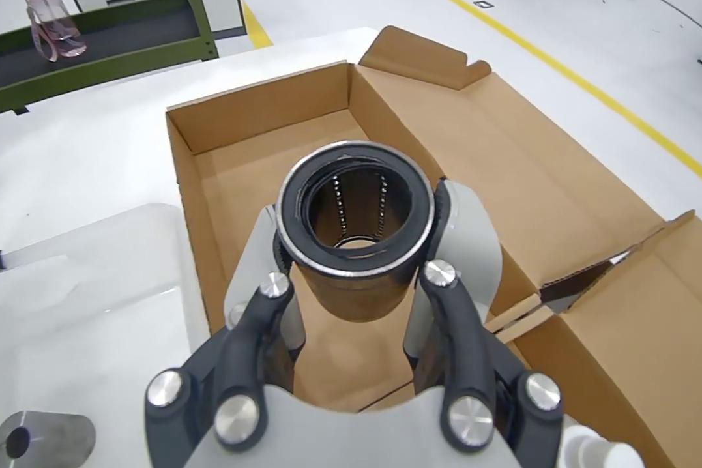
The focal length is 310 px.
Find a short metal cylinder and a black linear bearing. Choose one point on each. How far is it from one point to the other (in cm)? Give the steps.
Short metal cylinder: at (43, 442), depth ≈ 17.2 cm
Black linear bearing: at (352, 279), depth ≈ 9.6 cm
Gap across the image ≈ 23.0 cm
Depth gap = 17.2 - 9.6 = 7.6 cm
Total distance = √(gap across the image² + depth gap²) = √(23.0² + 7.6²) = 24.2 cm
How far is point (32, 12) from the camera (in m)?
0.735
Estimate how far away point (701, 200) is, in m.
1.187
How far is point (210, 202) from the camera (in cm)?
33.3
